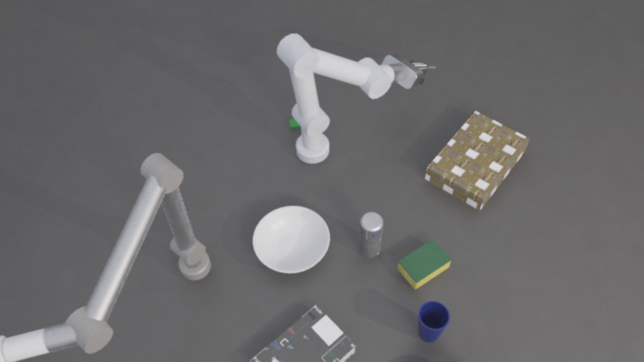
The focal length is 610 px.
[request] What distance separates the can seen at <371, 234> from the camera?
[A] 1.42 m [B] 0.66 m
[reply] A
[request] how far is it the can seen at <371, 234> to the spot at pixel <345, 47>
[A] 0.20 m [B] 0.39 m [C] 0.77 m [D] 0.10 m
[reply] C
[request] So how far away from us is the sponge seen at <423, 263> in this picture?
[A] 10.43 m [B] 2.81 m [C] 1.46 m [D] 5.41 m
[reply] C
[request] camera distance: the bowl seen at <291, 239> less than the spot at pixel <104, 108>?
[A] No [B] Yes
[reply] B
